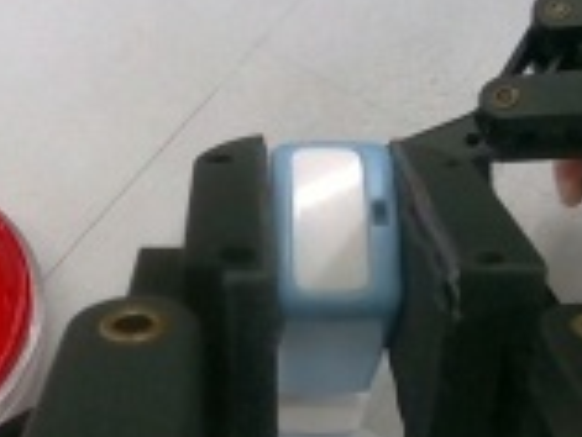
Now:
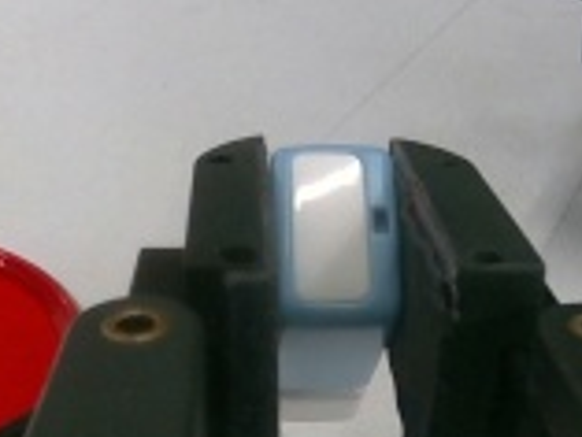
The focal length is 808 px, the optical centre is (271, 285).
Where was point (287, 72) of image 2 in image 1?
out of view
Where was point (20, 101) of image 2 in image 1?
out of view
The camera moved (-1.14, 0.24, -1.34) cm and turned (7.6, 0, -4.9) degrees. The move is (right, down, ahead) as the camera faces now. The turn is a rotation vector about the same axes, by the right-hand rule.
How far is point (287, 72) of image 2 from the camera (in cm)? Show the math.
Same point in image 1: out of view, so can't triangulate
Depth ≈ 33.1 cm
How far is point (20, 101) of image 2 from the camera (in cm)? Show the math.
Same point in image 1: out of view, so can't triangulate
Depth ≈ 27.9 cm
